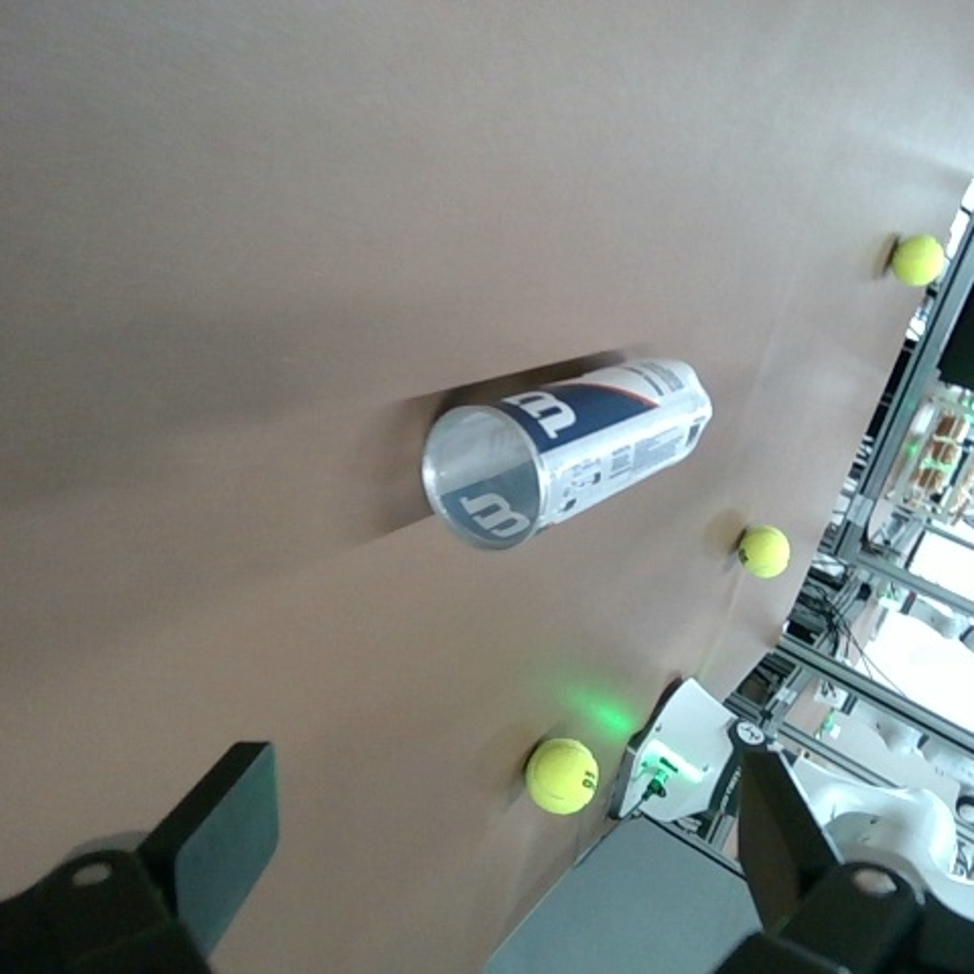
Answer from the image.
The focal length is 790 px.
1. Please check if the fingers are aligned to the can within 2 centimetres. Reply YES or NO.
NO
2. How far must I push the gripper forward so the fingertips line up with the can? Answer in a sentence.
The forward distance from the fingertips along the gripper's pointing direction to the can is 23.7 centimetres.
